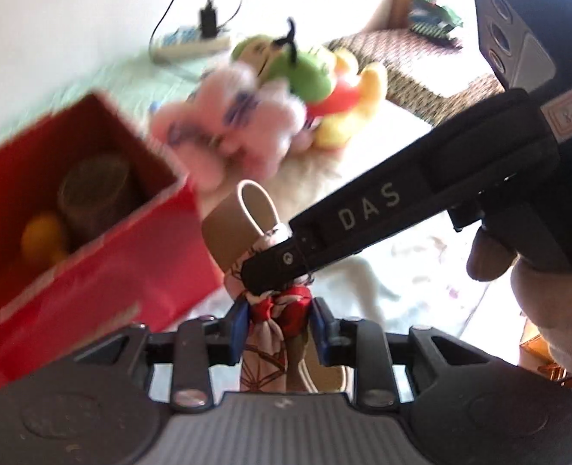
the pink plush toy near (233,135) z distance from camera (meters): 0.32
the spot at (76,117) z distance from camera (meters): 0.26
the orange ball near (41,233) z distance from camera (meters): 0.25
